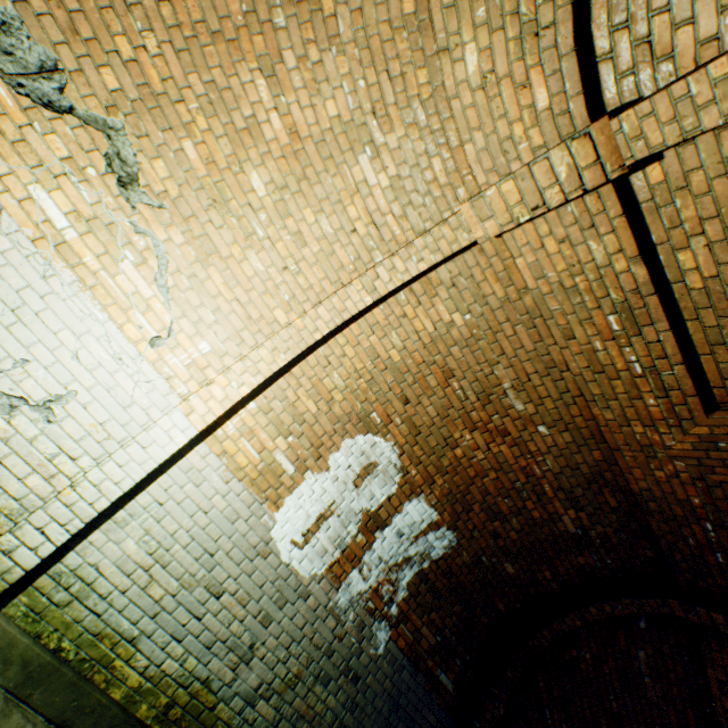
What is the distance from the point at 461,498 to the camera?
4375mm

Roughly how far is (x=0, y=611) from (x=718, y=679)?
6.99 m

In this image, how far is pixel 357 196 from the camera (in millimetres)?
3307

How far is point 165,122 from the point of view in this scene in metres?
2.86

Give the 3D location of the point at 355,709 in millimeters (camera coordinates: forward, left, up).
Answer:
(3680, 86, -3490)

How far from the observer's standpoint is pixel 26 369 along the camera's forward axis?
2541 mm

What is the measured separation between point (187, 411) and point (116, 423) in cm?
51

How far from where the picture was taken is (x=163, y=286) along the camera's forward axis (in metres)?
3.06

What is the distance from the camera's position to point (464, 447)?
4.20m

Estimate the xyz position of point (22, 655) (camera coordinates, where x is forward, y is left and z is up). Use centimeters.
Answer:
(232, 218, -186)

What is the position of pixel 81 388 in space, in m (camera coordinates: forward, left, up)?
(2.73, 2.12, -0.18)

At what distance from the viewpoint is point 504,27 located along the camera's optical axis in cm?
223

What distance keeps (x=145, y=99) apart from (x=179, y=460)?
9.29 feet

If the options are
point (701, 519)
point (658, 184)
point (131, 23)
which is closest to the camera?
point (658, 184)

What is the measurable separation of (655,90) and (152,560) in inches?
180

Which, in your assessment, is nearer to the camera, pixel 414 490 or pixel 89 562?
pixel 89 562

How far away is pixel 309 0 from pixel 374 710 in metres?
6.37

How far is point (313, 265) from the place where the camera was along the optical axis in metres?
3.53

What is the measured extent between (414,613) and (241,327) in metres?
3.76

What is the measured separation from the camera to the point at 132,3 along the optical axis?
2508 millimetres

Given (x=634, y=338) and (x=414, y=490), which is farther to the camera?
(x=414, y=490)

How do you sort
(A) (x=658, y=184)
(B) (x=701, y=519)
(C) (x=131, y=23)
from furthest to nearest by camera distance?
(B) (x=701, y=519), (C) (x=131, y=23), (A) (x=658, y=184)

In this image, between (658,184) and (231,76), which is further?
(231,76)
